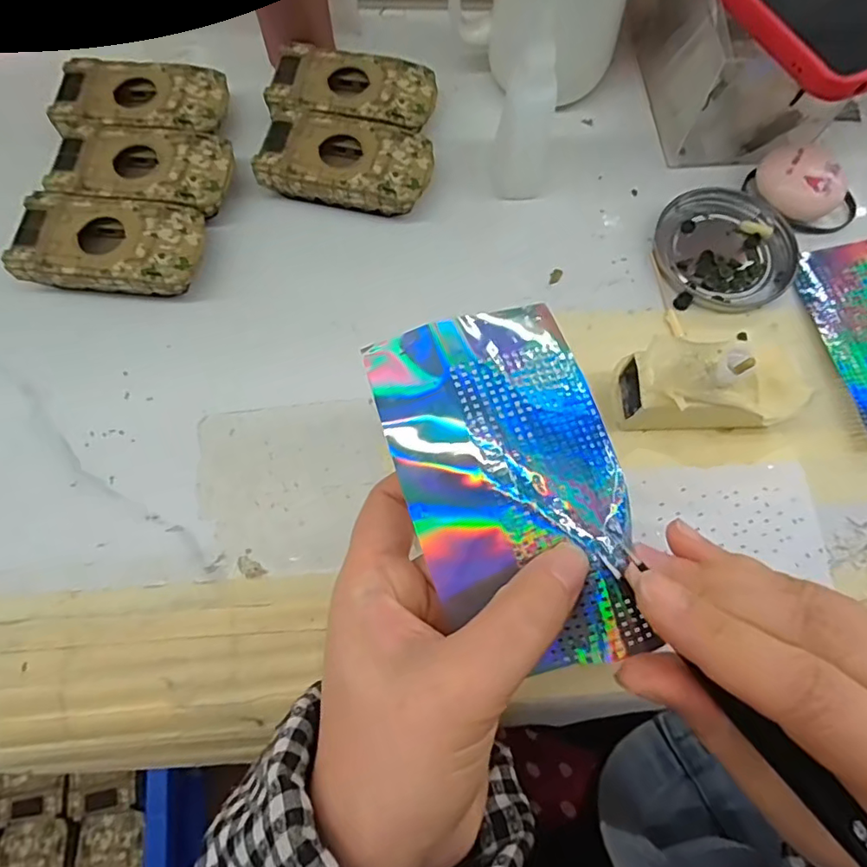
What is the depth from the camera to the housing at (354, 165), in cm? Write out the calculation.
Edge pixels: (260, 148), (431, 180)
Actual span across the view ≈ 10.2 cm
Span in the image = √((431 - 260)² + (180 - 148)²) = 174 px
Focal length ≈ 560 px
Depth = focal length · actual span / span in the image = 560 · 10.2 / 174 = 32.8 cm
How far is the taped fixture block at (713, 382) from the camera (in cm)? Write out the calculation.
Edge pixels: (616, 387), (807, 384)
Actual span across the view ≈ 9.4 cm
Span in the image = √((807 - 616)² + (387 - 384)²) = 191 px
Depth = focal length · actual span / span in the image = 560 · 9.4 / 191 = 27.6 cm
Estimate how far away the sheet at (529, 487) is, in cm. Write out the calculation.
Edge pixels: (461, 315), (579, 666)
Actual span across the view ≈ 12.4 cm
Span in the image = √((579 - 461)² + (666 - 315)²) = 370 px
Depth = focal length · actual span / span in the image = 560 · 12.4 / 370 = 18.8 cm
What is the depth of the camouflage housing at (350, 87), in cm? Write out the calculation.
Edge pixels: (271, 80), (437, 97)
Actual span across the view ≈ 10.3 cm
Span in the image = √((437 - 271)² + (97 - 80)²) = 167 px
Depth = focal length · actual span / span in the image = 560 · 10.3 / 167 = 34.5 cm
